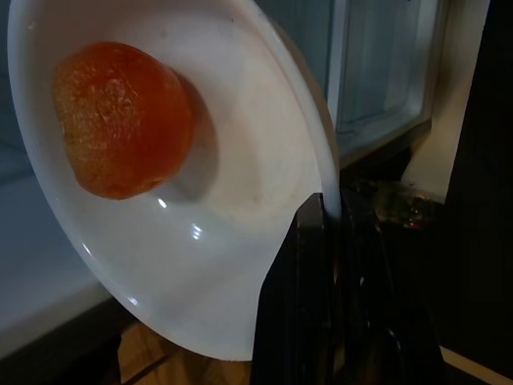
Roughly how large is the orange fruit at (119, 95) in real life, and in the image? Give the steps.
Real size: about 5.4 cm
Opposite edges: (106, 42), (143, 191)
Size in the image = sqrt((143 - 106)^2 + (191 - 42)^2) = 154 px
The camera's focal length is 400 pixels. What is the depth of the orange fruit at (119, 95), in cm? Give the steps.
Distance from the camera = focal length * real size / size in the image = 400 * 5.4 / 154 = 14.0 cm
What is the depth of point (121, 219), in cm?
17.9
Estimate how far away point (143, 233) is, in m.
0.18
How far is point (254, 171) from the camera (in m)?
0.16
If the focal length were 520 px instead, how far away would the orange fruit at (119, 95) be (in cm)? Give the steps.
Distance from the camera = focal length * real size / size in the image = 520 * 5.4 / 154 = 18.2 cm
